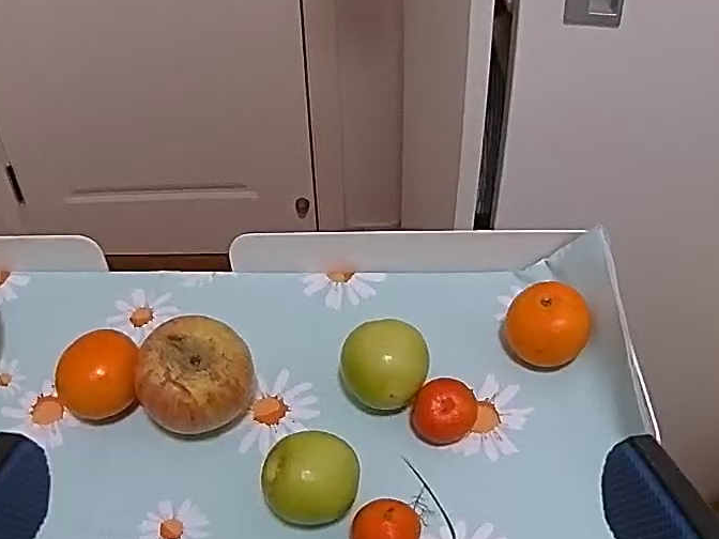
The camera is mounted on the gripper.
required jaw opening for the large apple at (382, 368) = 5.2 centimetres
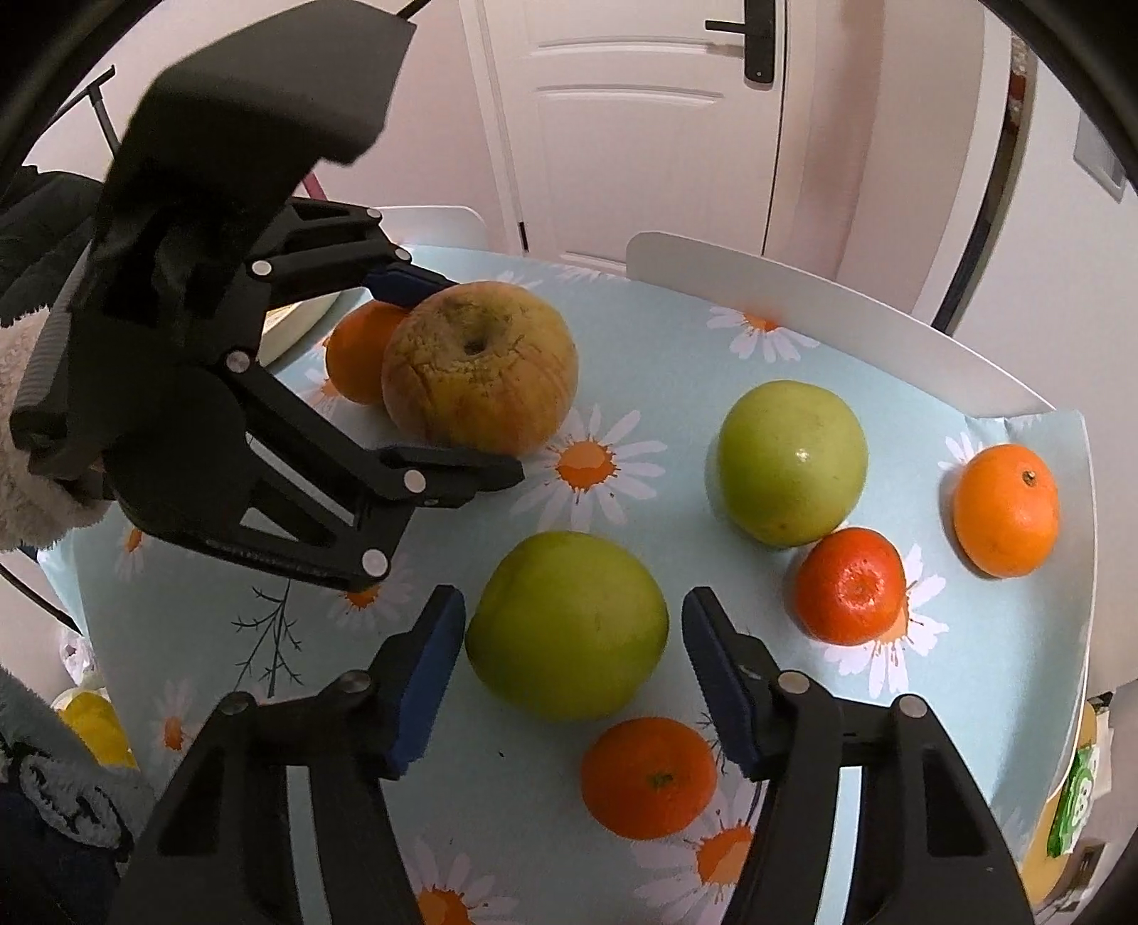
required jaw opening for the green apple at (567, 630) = 4.6 centimetres
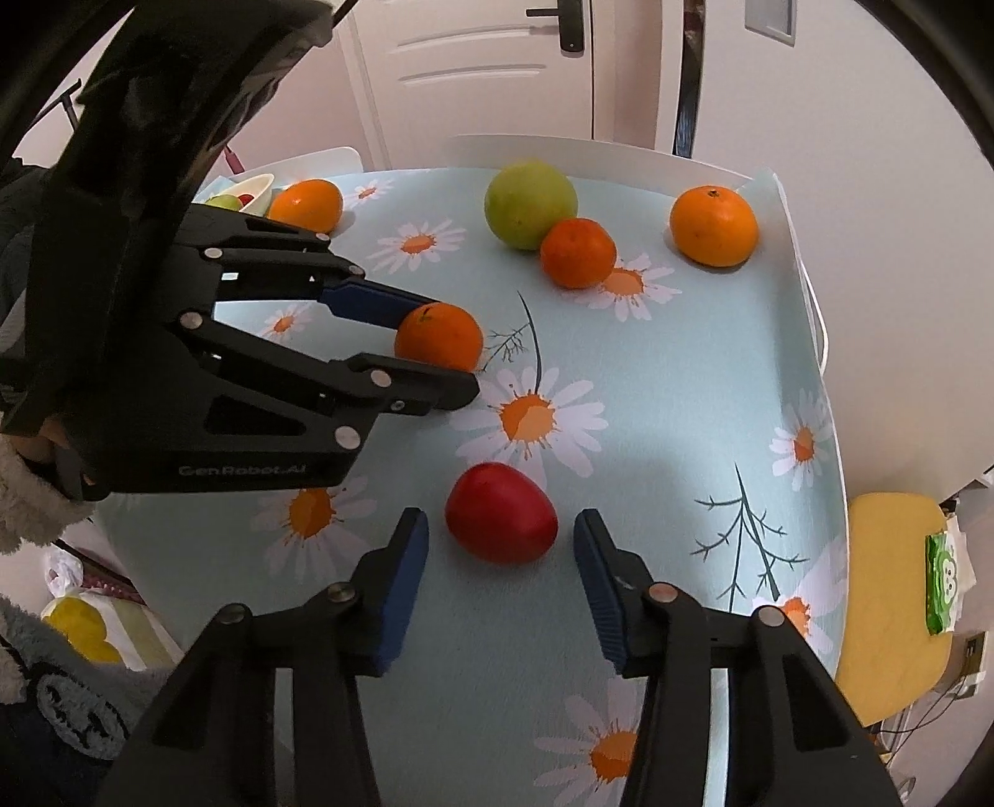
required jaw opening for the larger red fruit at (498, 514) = 3.4 centimetres
